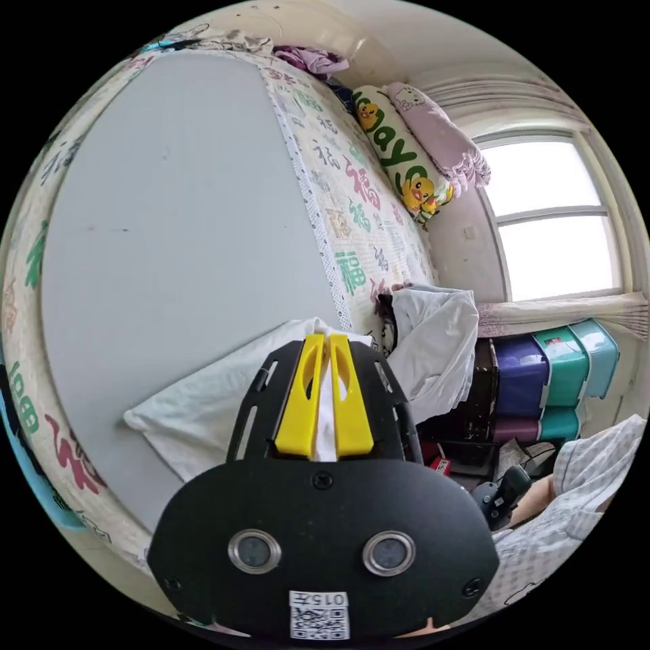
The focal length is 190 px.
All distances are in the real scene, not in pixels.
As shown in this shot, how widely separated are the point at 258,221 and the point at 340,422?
11.29 inches

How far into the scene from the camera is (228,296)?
0.211 meters

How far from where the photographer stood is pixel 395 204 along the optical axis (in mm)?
776

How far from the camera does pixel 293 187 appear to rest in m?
0.306

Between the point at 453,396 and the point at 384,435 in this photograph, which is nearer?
the point at 384,435

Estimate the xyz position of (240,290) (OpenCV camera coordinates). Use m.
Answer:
(-0.110, -0.051, 0.222)

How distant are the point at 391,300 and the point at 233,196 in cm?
42.2

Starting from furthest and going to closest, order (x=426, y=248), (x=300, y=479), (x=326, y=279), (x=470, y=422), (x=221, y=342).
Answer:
(x=426, y=248)
(x=470, y=422)
(x=326, y=279)
(x=221, y=342)
(x=300, y=479)

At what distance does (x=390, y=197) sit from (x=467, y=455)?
63.97 inches

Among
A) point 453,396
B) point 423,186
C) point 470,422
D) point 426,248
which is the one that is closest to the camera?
point 453,396

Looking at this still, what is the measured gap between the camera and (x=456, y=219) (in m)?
1.058

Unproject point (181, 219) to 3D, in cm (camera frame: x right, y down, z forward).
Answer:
(-17.7, -13.5, 16.4)

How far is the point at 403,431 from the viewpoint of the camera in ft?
0.211

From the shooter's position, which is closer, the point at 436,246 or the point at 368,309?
the point at 368,309

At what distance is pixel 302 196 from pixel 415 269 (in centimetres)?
67.5

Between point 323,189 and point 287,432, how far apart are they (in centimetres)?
49.4

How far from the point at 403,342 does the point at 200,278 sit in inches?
16.73

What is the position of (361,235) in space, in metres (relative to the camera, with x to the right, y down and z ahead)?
(0.093, -0.261, 0.472)

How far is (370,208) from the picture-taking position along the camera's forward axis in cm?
54.1

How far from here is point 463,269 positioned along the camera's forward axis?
1.161 meters

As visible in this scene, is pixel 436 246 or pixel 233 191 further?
pixel 436 246

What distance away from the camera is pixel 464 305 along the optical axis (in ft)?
1.375

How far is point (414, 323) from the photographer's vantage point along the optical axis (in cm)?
44.0
